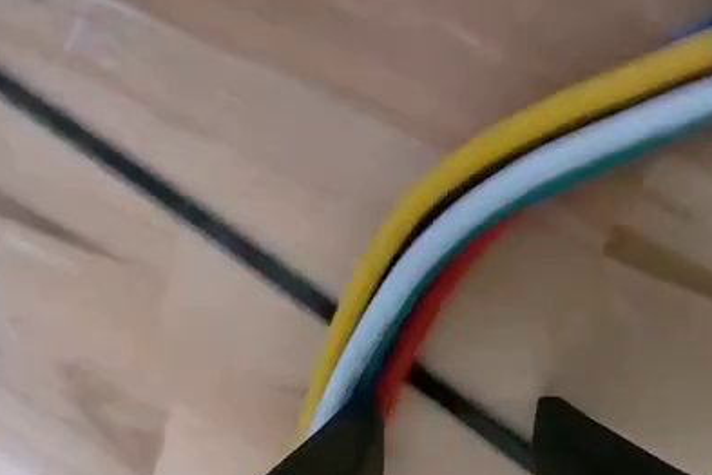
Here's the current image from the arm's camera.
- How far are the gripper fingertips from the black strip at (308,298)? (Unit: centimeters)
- 3.8 cm
